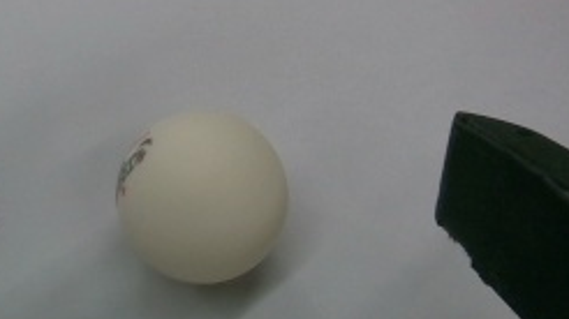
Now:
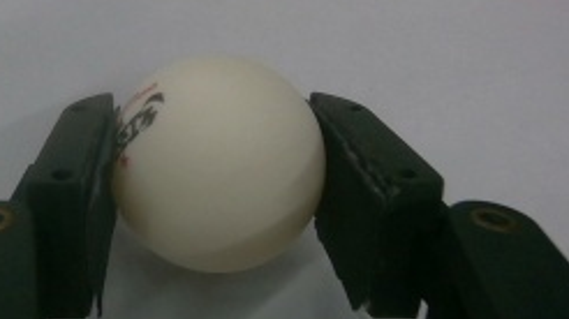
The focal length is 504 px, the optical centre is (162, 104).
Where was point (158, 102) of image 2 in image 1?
[148, 146]
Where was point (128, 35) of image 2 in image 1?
[127, 94]
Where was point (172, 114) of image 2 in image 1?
[154, 156]
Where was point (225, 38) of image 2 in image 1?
[211, 92]
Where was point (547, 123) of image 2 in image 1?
hidden
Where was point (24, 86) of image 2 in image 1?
[38, 141]
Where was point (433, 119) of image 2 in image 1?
[396, 155]
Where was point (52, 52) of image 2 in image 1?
[62, 111]
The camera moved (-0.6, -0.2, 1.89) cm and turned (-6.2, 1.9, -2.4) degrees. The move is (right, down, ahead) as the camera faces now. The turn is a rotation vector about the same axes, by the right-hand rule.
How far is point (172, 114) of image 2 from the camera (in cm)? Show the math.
Match in image 1: (154, 156)
Lens distortion: small
Corrected for the turn = (154, 156) rotated by (6.2, -1.9, 2.4) degrees = (136, 101)
Parallax in x = 136 - 172 = -36 px
Pixels from centre = 136 - 162 = -26 px
Depth = (focal length × move right - pixels from centre × move ahead) / parallax = (504 × (-0.6) - (-26) × 1.89) / (-36) = (-302.4 - (-49.14)) / (-36) = -253.26 / (-36) = 7.0 cm
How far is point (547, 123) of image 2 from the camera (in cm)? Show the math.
Match in image 1: hidden, so can't triangulate
Depth by eye ≈ 13.7 cm
